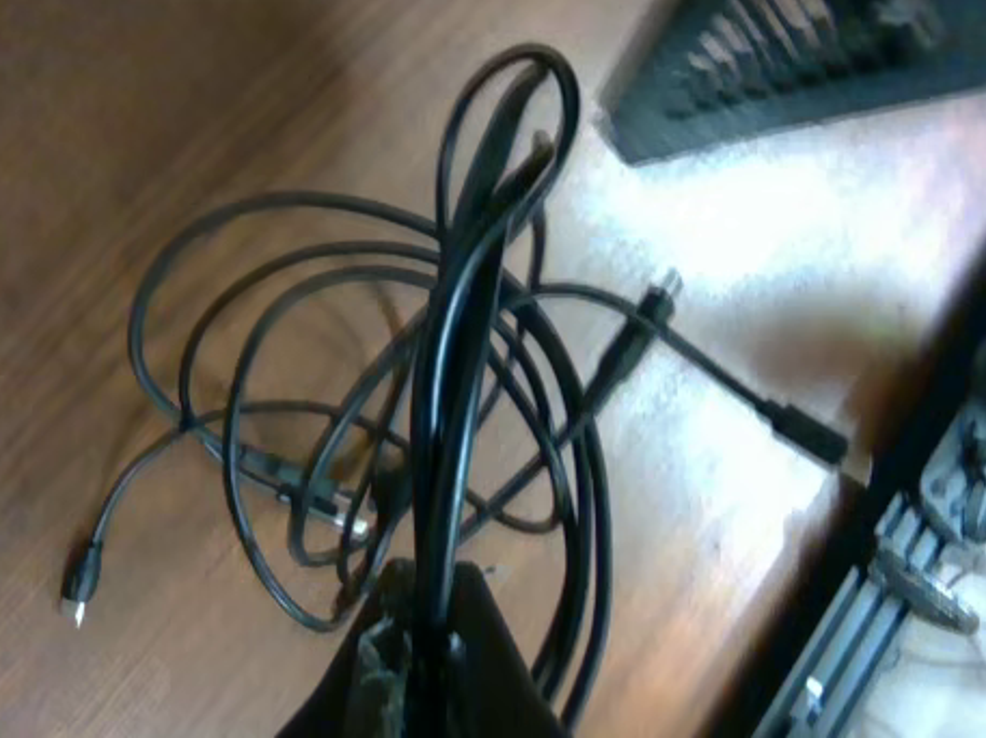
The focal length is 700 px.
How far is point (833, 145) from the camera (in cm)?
35.9
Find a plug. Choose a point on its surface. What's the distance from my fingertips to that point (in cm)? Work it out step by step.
Where the fingertips would meet: pixel (441, 598), depth: about 9.5 cm
Plug: pixel (85, 572), depth: about 23.7 cm
Forward = object depth - fingertip depth = 23.7 - 9.5 = 14.2 cm
Right of the fingertips: about -12.3 cm
Down from the fingertips: about 4.2 cm
Straight-line distance = sqrt(forward^2 + right^2 + down^2) = sqrt(14.2^2 + (-12.3)^2 + 4.2^2) = 19.3 cm
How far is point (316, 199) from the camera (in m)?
0.262
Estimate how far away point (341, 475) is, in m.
0.271
